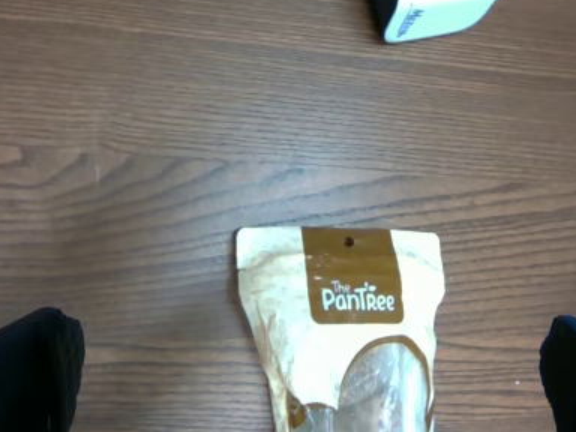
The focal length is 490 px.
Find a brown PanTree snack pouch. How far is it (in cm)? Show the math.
Pixel: (341, 285)
Edge pixels: (252, 330), (432, 330)
Size in the image = 432 - 252 = 180 px
Actual size ≈ 12.7 cm
Distance from the camera = focal length · actual size / size in the image = 490 · 12.7 / 180 = 34.6 cm
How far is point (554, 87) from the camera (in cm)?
42.4
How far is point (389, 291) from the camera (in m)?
0.326
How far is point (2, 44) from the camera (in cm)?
32.1
